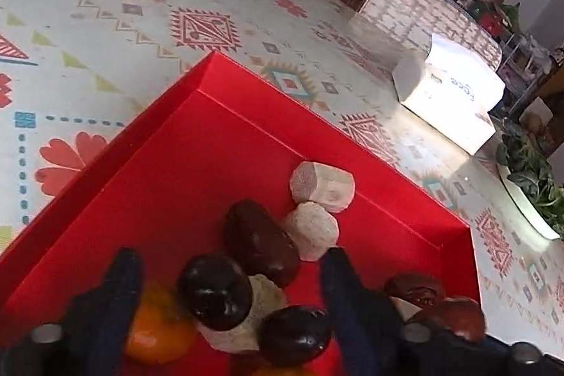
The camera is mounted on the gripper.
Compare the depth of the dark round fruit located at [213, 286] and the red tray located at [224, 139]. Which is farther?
red tray
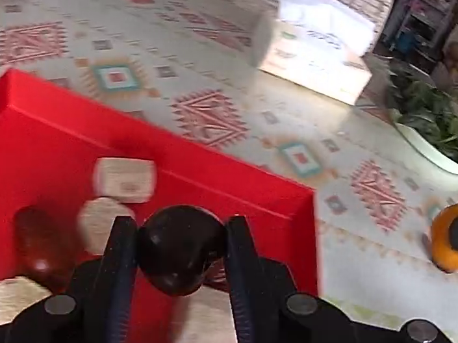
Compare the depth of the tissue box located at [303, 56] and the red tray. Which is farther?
tissue box
